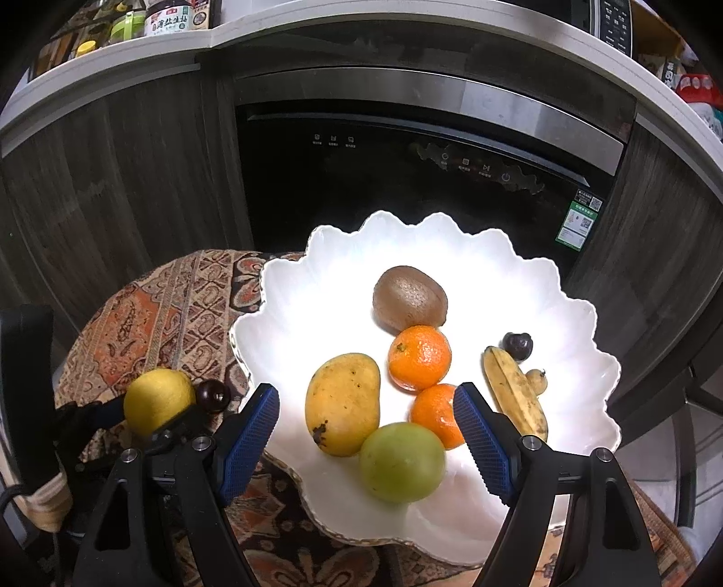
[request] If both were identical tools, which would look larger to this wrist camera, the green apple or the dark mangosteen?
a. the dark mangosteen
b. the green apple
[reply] b
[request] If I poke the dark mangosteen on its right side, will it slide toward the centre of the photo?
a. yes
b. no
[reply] a
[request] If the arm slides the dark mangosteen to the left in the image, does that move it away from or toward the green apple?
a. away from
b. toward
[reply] b
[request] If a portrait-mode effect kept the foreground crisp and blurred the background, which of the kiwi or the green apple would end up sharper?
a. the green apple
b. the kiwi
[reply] a
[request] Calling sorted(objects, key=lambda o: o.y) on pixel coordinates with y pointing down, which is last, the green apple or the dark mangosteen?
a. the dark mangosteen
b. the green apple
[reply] b
